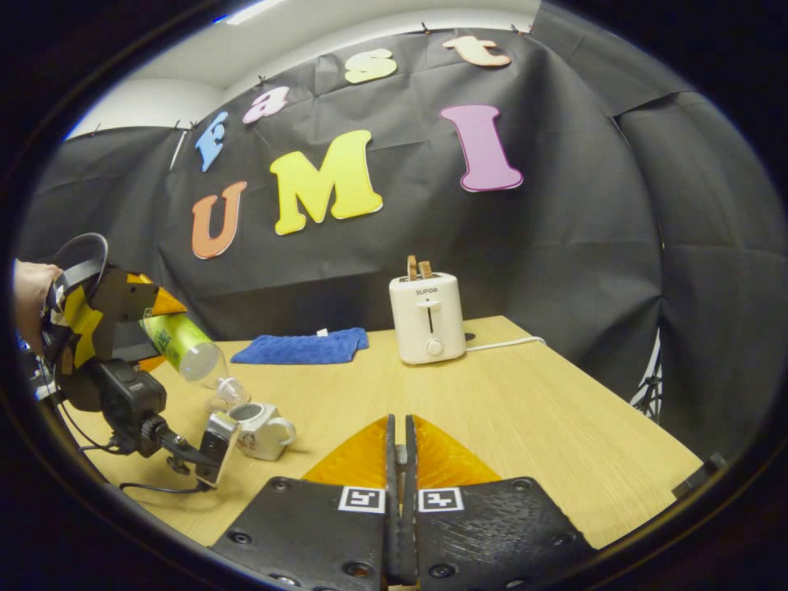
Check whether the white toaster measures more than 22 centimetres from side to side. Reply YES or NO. NO
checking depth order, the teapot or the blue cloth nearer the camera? The teapot sits closer.
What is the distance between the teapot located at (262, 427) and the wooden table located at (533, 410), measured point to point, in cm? Around 29.7 centimetres.
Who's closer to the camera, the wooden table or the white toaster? The wooden table is the nearer one.
